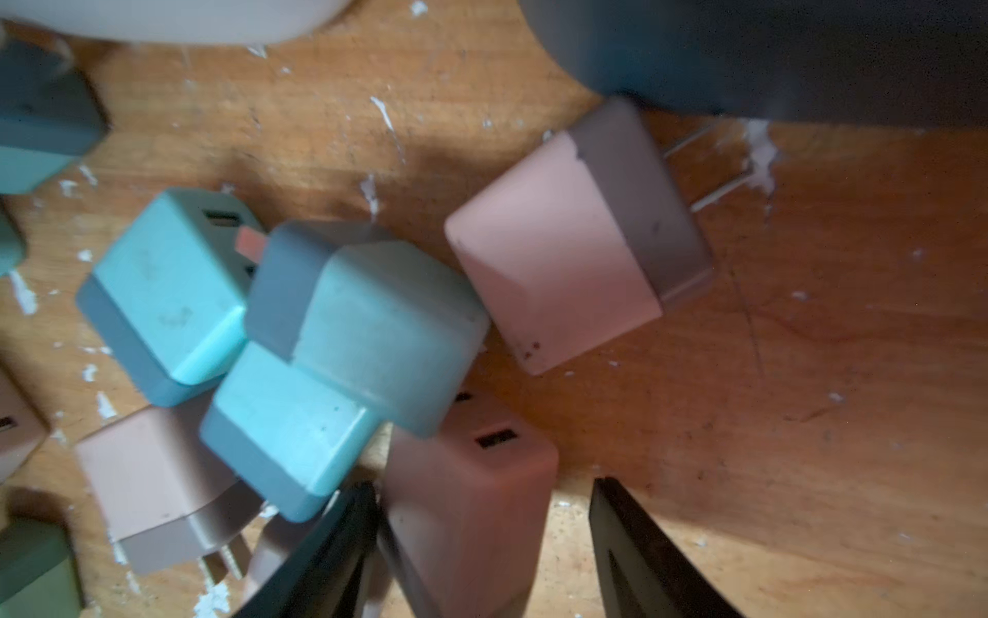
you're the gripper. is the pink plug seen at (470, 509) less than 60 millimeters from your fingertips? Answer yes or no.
yes
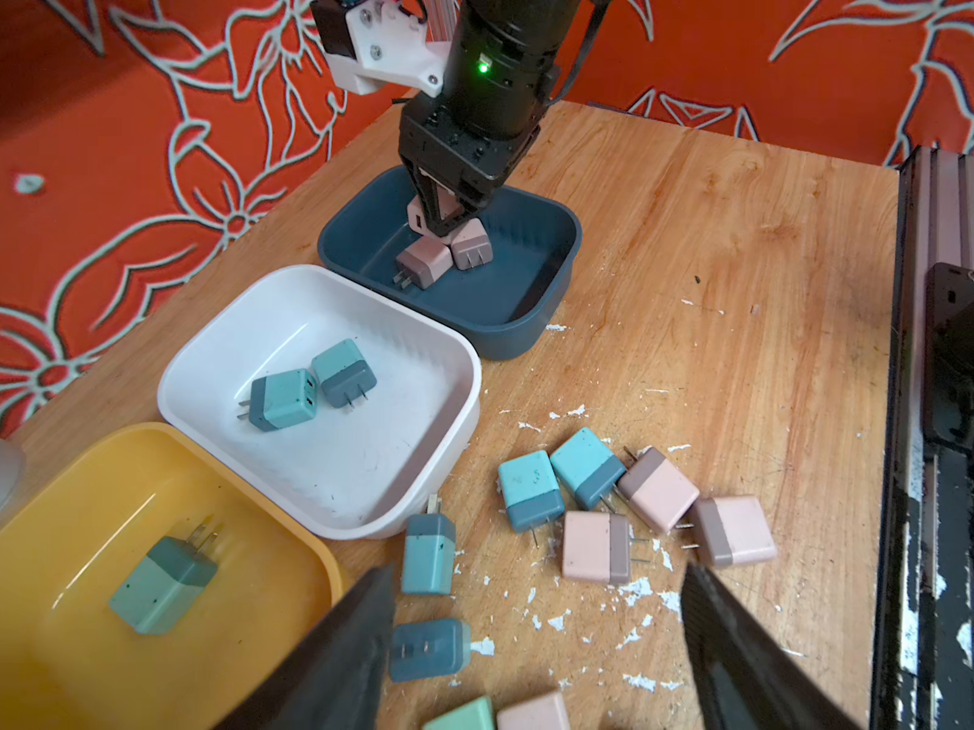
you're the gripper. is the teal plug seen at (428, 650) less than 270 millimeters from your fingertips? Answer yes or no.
yes
